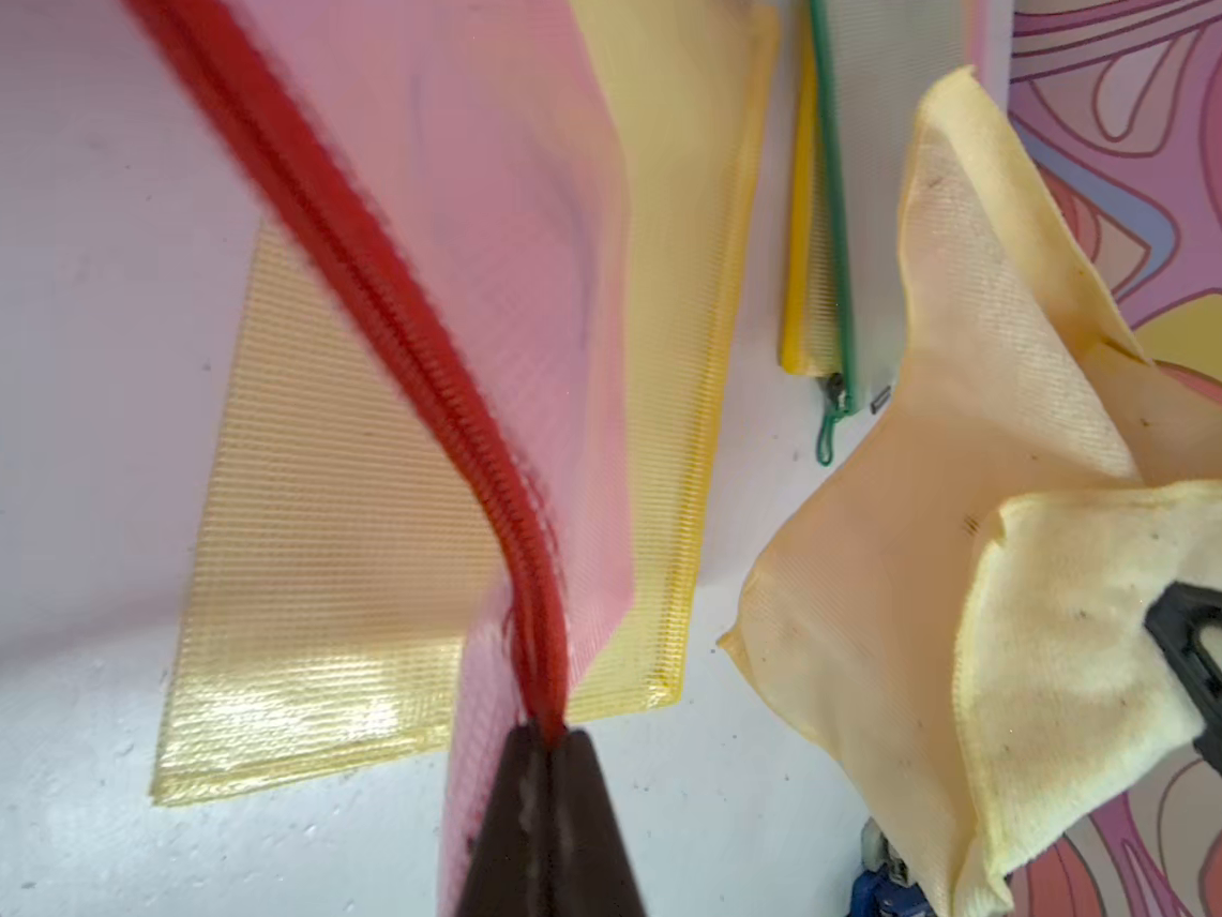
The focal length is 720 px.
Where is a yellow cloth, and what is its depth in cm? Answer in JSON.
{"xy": [1045, 484], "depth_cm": 21.7}
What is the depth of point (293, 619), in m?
0.23
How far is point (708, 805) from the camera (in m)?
0.39
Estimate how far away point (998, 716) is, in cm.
21.9
